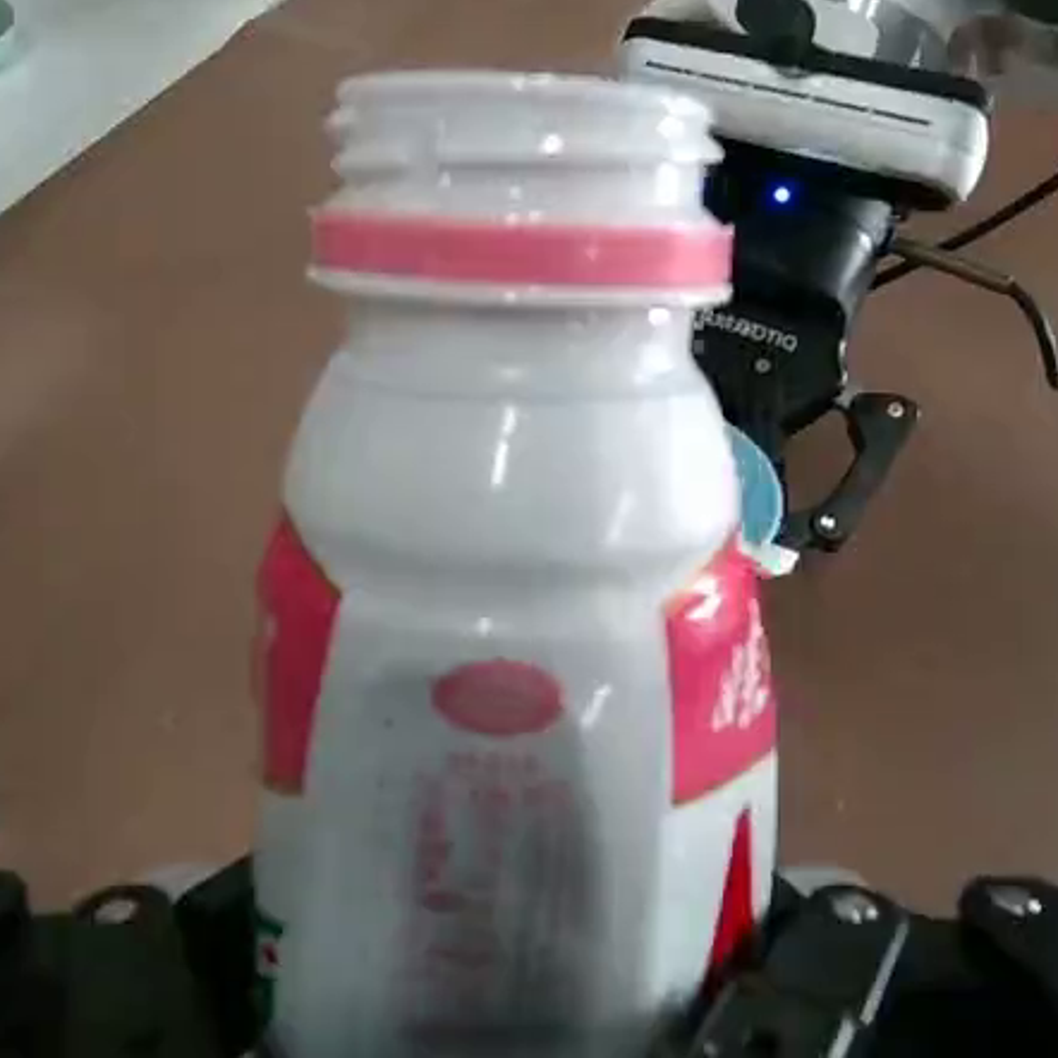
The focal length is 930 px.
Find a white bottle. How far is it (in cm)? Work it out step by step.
Location: (513, 848)
Endpoints: (264, 566), (748, 566)
Apparent size = 748 - 264 = 484 px
Actual size ~ 4.5 cm
Distance from the camera = focal length * actual size / apparent size = 930 * 4.5 / 484 = 8.6 cm
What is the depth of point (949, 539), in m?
0.41
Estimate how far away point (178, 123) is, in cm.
57.9
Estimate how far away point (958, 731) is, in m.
0.34
